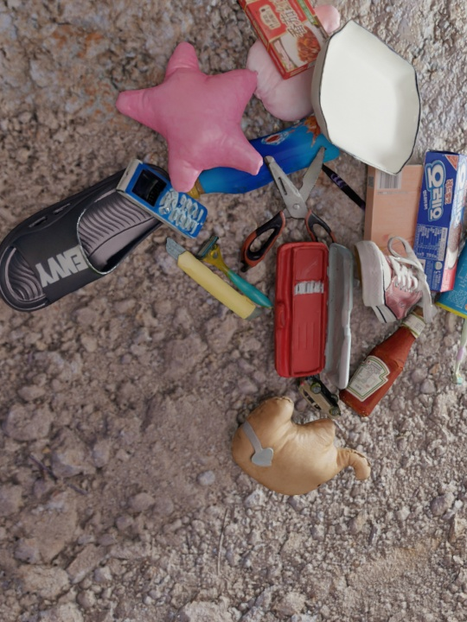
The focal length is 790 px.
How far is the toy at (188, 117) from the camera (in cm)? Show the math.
Edges: (186, 42), (186, 192)
True span parallel to the image plane ~ 19.3 cm
Apparent span = 192 - 42 = 150 px
Distance = focal length * true span / apparent span = 790 * 19.3 / 150 = 101.6 cm
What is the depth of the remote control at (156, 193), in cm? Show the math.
Edges: (124, 172), (203, 224)
True span parallel to the image plane ~ 12.4 cm
Apparent span = sqrt((203 - 124)**2 + (224 - 172)**2) = 95 px
Distance = focal length * true span / apparent span = 790 * 12.4 / 95 = 103.1 cm
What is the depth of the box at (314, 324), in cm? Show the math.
Edges: (334, 242), (329, 386)
True span parallel to the image plane ~ 20.2 cm
Apparent span = sqrt((334 - 329)**2 + (386 - 242)**2) = 144 px
Distance = focal length * true span / apparent span = 790 * 20.2 / 144 = 110.8 cm
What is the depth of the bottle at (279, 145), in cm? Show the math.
Edges: (188, 193), (327, 140)
True span parallel to the image plane ~ 20.0 cm
Apparent span = sqrt((327 - 188)**2 + (193 - 140)**2) = 149 px
Distance = focal length * true span / apparent span = 790 * 20.0 / 149 = 106.0 cm
